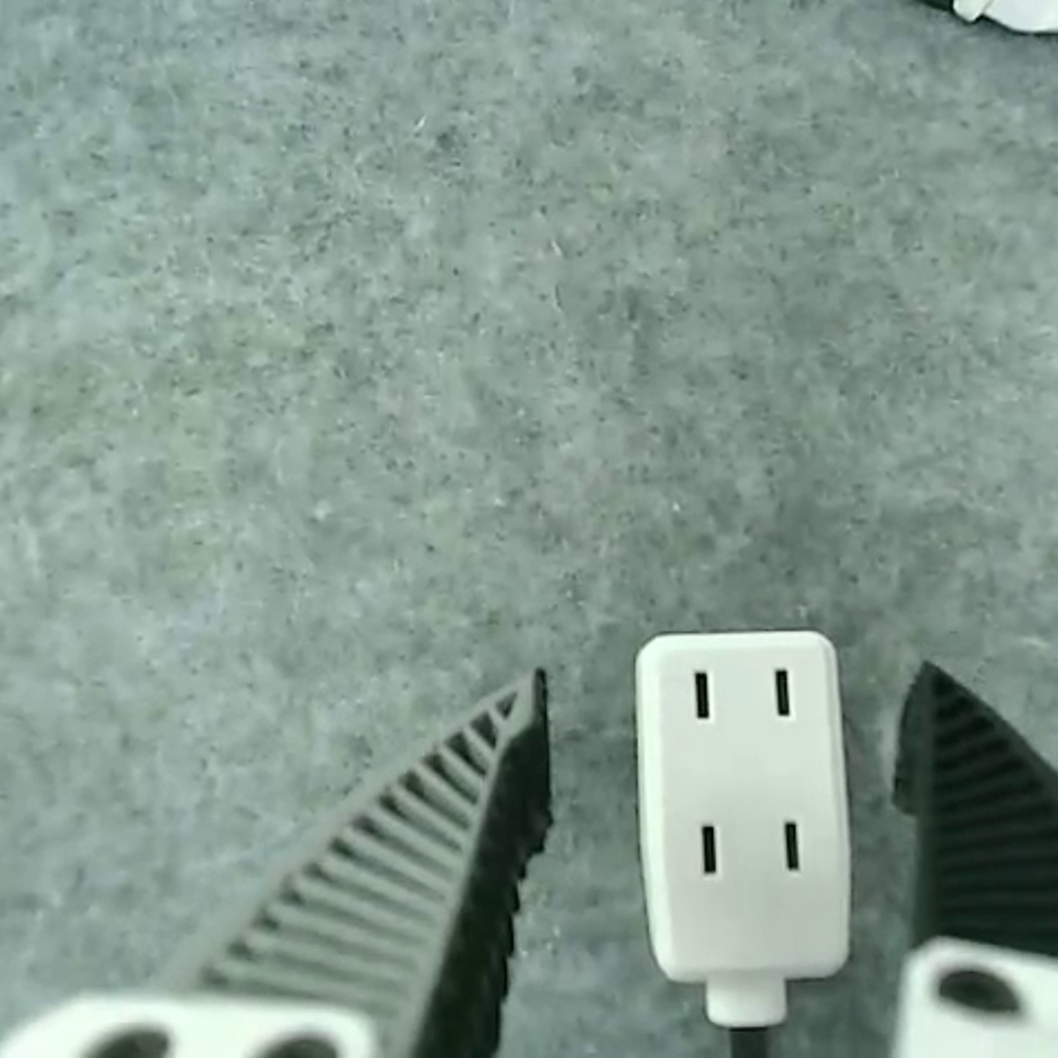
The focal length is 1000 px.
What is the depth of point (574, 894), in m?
0.159
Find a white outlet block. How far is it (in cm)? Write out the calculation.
Pixel: (741, 803)
Opposite edges: (641, 833), (848, 827)
Size in the image = √((848 - 641)² + (833 - 827)²) = 207 px
Real size ≈ 3.0 cm
Distance from the camera = focal length × real size / size in the image = 1000 × 3.0 / 207 = 14.5 cm
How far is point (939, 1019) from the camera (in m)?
0.072
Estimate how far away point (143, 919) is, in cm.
15.3
